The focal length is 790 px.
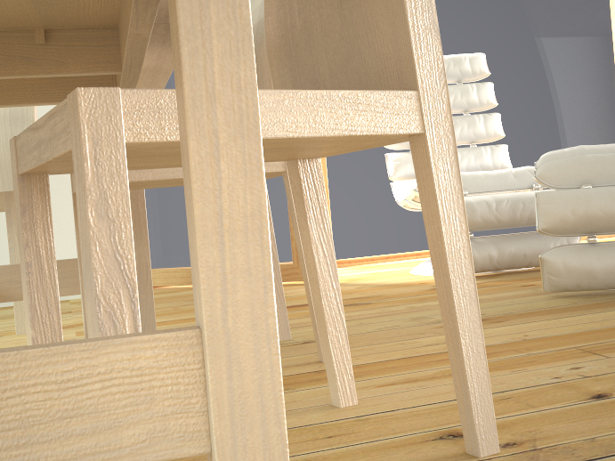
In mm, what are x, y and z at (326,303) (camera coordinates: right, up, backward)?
(29, -111, -1213)

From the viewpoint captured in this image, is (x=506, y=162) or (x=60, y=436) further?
(x=506, y=162)

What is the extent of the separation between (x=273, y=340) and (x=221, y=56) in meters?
0.21

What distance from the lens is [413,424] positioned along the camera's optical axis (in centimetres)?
111

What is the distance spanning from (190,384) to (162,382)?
20mm

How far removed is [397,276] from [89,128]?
2597mm

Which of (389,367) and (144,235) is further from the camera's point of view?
(144,235)

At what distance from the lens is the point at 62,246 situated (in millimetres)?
3390

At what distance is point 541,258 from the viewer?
2215 millimetres

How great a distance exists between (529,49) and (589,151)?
2.01 m

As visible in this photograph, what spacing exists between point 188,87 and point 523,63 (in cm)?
399

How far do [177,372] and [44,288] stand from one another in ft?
1.70

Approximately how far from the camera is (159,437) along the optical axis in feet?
1.87

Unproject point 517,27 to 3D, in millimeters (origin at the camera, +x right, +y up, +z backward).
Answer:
(1130, 1094, -4241)

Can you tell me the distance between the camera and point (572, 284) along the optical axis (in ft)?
7.19

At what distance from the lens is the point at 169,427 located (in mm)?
572

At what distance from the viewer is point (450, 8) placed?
13.5ft

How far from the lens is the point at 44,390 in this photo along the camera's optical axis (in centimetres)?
55

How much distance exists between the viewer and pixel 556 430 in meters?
1.03

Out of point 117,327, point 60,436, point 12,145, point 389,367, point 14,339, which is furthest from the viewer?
point 14,339

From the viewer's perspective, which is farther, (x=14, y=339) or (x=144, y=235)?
(x=14, y=339)

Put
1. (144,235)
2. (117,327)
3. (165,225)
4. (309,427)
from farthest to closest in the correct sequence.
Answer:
(165,225), (144,235), (309,427), (117,327)

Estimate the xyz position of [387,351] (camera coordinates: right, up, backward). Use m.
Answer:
(0.17, -0.25, -1.66)
